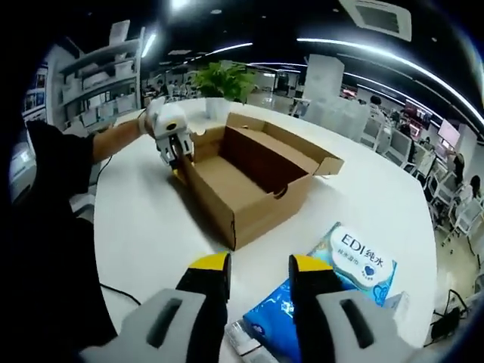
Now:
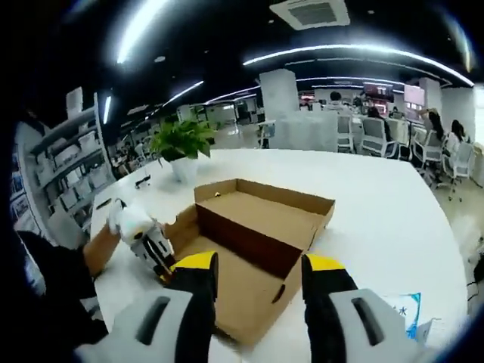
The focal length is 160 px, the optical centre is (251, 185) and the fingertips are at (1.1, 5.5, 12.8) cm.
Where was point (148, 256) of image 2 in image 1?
[169, 151]
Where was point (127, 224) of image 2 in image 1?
[165, 115]
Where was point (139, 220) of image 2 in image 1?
[178, 114]
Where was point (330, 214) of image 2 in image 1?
[337, 166]
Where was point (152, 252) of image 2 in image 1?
[173, 150]
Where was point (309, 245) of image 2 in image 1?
[314, 171]
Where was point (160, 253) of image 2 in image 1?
[181, 150]
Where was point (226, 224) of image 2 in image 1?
[248, 144]
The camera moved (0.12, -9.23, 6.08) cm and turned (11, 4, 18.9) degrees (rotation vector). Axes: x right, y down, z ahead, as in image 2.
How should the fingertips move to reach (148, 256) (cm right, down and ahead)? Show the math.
In image 1: (169, 151)
Lens distortion: too large to triangulate
Depth by eye ≈ 23.6 cm
Right of the camera ≈ -19.8 cm
Down from the camera ≈ 13.8 cm
From the fingertips = (right, down, depth) - fingertips = (-19.8, 13.8, 23.6) - (1.1, 5.5, 12.8) = (-20.9, 8.3, 10.8) cm
Would closing now pinch that exact spot? no
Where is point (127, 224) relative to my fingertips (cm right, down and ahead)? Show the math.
In image 1: (165, 115)
Lens distortion: too large to triangulate
Depth by eye ≈ 19.5 cm
Right of the camera ≈ -20.3 cm
Down from the camera ≈ 6.5 cm
From the fingertips = (right, down, depth) - fingertips = (-20.3, 6.5, 19.5) - (1.1, 5.5, 12.8) = (-21.4, 1.0, 6.7) cm
Would closing now pinch that exact spot? no
